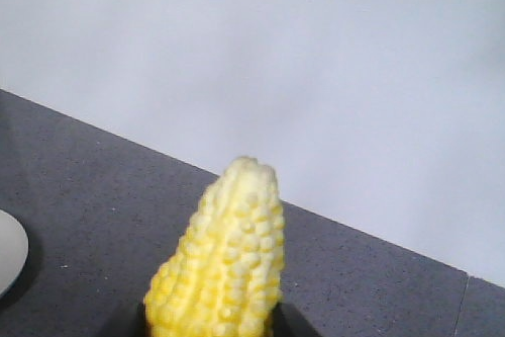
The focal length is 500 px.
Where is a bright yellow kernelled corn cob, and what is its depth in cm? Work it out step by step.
Location: (212, 297)
Edges: (147, 314), (271, 318)
Apparent size = √((271 - 147)² + (318 - 314)²) = 124 px
Physical size ≈ 2.7 cm
Distance = focal length × physical size / apparent size = 500 × 2.7 / 124 = 10.9 cm
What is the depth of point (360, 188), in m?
0.640
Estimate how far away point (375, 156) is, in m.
0.604
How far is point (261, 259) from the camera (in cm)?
10.7
